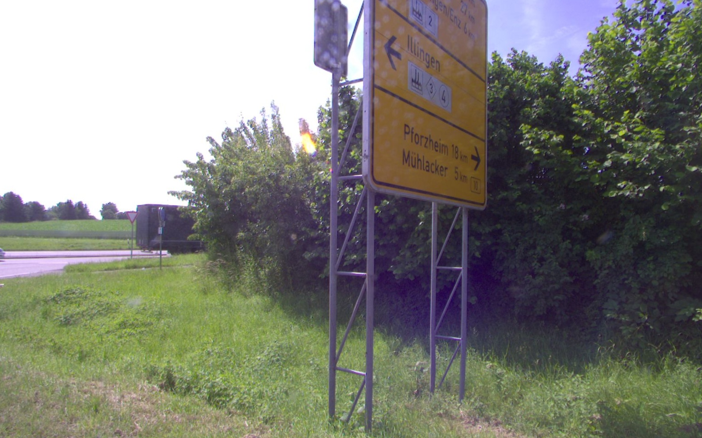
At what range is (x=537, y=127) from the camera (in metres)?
7.97

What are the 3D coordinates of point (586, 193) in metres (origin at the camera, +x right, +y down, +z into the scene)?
(3.80, -0.40, 7.15)

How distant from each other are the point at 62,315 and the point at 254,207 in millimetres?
5540

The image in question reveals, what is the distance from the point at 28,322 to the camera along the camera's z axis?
830cm

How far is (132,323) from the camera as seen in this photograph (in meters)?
8.81

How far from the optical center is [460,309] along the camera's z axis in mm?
8083

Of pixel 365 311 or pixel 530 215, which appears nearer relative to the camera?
pixel 530 215

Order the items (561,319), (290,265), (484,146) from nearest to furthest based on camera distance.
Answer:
(484,146) → (561,319) → (290,265)

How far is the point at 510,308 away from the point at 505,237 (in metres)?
1.20

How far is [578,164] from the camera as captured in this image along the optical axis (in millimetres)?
7046

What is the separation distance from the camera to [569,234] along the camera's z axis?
7343mm

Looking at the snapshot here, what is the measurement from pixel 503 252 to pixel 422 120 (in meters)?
3.85

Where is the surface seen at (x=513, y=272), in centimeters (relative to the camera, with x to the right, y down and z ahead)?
(265, 84, 724)

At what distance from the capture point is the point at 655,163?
19.7 ft

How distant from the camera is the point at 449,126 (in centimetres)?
482

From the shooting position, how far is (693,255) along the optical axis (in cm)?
653

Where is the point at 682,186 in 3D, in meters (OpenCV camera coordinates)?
(4.67, -0.44, 6.23)

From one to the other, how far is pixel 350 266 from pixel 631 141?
17.7 feet

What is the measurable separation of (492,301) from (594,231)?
2035mm

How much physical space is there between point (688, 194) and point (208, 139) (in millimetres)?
12223

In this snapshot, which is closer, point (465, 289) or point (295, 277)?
point (465, 289)

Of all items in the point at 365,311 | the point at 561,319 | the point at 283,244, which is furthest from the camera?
the point at 283,244

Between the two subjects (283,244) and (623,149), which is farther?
(283,244)
